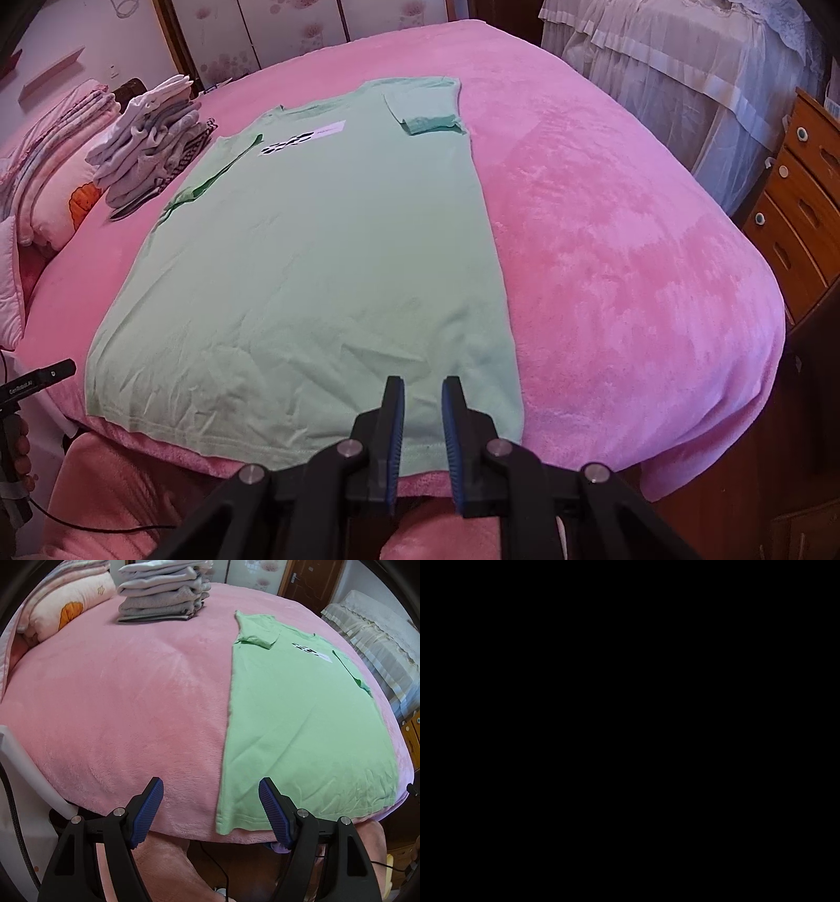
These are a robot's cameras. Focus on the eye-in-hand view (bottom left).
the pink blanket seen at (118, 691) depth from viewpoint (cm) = 19.2
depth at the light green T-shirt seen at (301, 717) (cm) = 19.4
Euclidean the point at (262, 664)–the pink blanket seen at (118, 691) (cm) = 23.3
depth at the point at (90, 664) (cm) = 22.1
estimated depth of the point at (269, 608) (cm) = 52.8
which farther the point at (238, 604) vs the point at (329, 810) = point at (238, 604)
